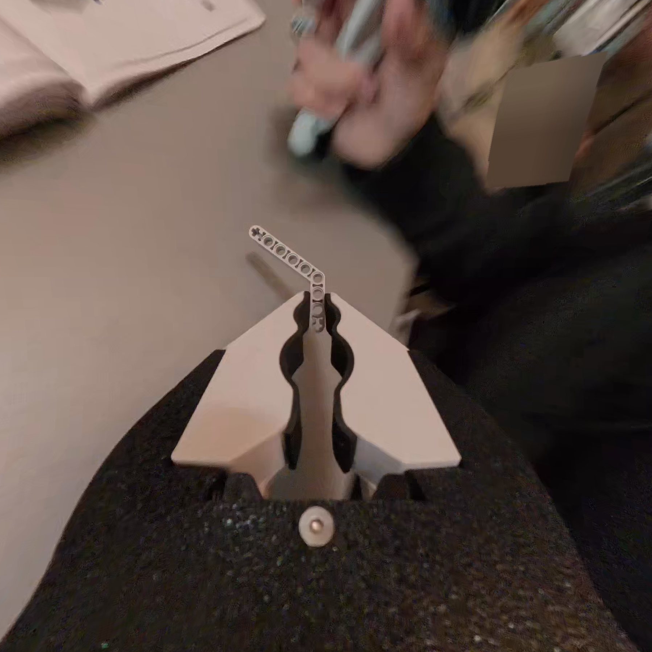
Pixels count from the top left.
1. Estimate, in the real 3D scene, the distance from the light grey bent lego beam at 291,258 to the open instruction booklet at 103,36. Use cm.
15
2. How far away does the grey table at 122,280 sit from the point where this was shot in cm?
13
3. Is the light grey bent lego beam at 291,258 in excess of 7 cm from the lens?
yep
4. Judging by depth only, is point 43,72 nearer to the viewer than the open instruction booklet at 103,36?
yep
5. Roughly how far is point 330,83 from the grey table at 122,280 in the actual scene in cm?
15
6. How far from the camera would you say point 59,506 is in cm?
10
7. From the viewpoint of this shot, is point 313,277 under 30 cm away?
yep
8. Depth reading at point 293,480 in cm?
15
